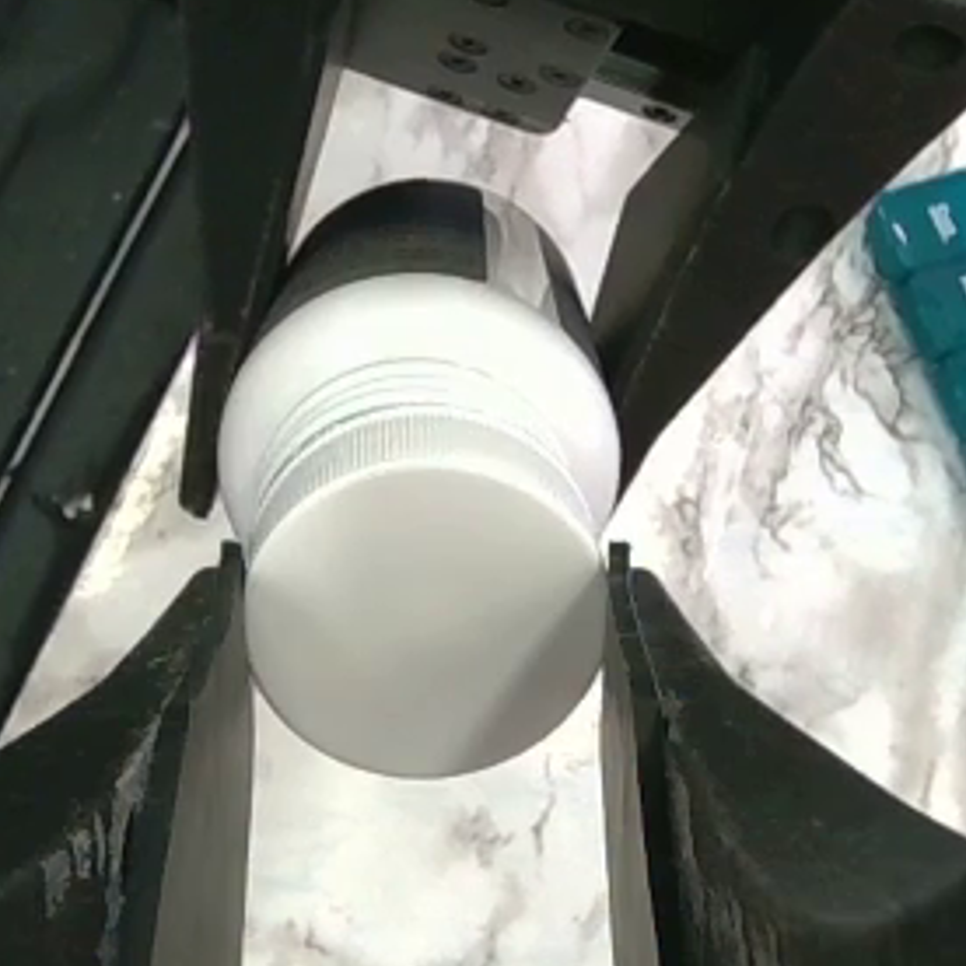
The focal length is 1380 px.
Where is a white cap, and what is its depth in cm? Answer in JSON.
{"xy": [418, 446], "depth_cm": 13.9}
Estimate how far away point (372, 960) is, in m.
0.395
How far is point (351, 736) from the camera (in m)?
0.148
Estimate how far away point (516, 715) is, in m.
0.148
